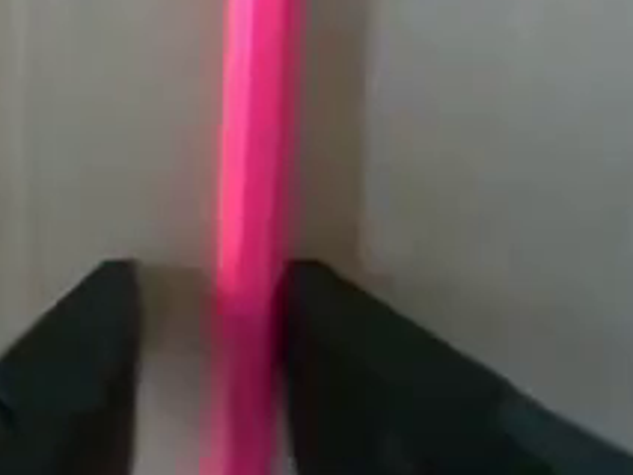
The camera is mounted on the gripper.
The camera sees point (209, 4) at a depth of 8.0 centimetres.
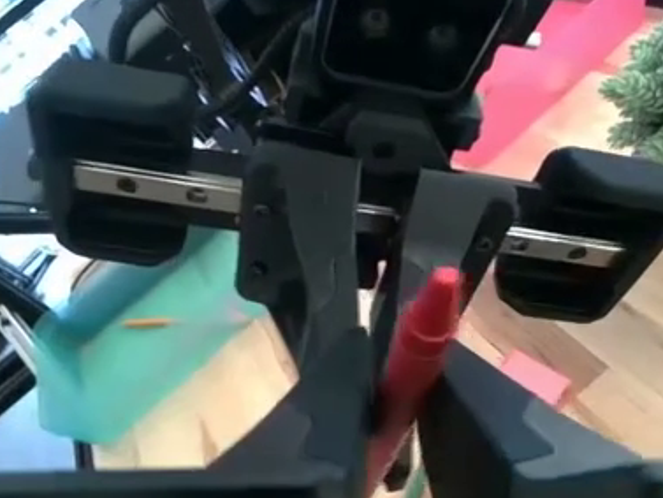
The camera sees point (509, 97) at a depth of 53.4 centimetres.
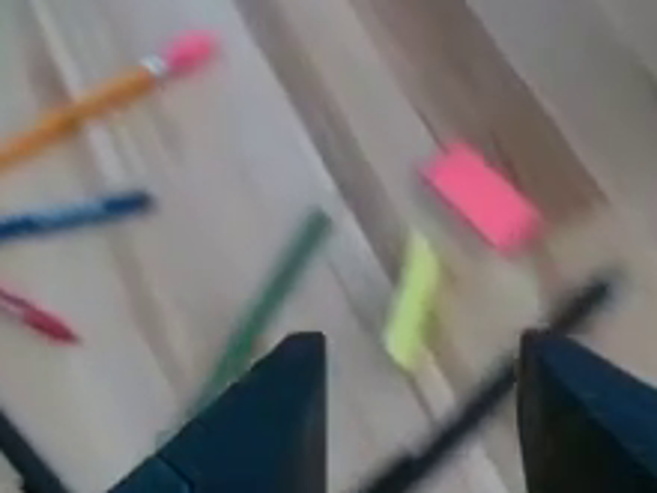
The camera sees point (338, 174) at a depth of 39.8 centimetres.
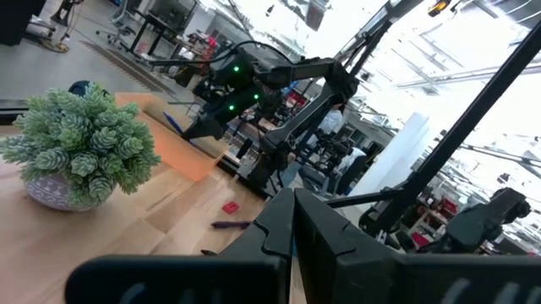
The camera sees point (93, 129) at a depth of 28.2 centimetres.
